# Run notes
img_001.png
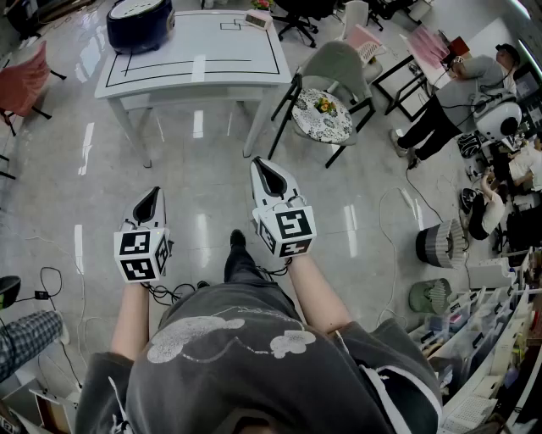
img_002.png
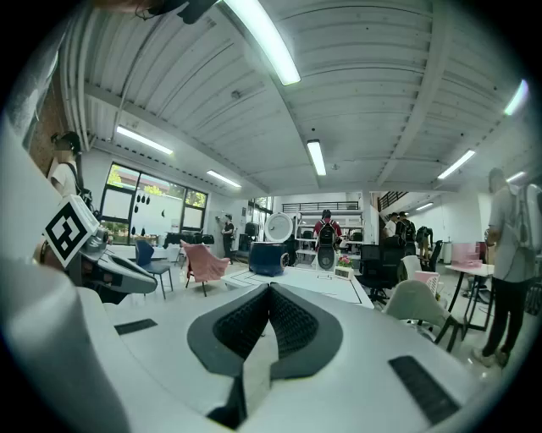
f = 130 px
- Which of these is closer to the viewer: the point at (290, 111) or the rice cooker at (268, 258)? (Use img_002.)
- The rice cooker at (268, 258).
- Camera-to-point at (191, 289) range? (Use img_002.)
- 6.6 feet.
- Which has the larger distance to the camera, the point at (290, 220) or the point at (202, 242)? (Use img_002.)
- The point at (202, 242).
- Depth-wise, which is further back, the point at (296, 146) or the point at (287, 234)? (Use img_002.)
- The point at (296, 146).
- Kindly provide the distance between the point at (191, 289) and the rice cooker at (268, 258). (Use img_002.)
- 7.0 feet.
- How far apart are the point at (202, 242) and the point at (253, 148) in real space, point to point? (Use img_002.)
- 9.4 feet.
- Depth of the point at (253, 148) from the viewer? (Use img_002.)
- 8.4 feet.
